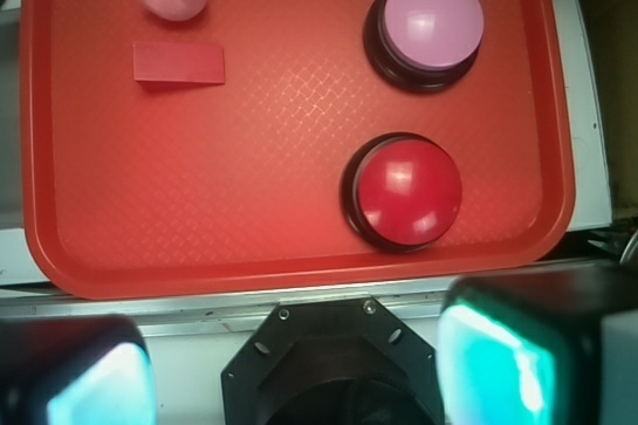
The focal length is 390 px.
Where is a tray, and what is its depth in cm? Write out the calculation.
Position in the image: (60, 253)
Edge pixels: (21, 108), (563, 93)
Span in the image = √((563 - 21)² + (108 - 93)²) = 542 px
Actual span ≈ 42.3 cm
Depth = focal length · actual span / span in the image = 390 · 42.3 / 542 = 30.4 cm
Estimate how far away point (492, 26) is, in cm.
31.1
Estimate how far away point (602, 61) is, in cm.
31.0
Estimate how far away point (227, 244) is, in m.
0.30
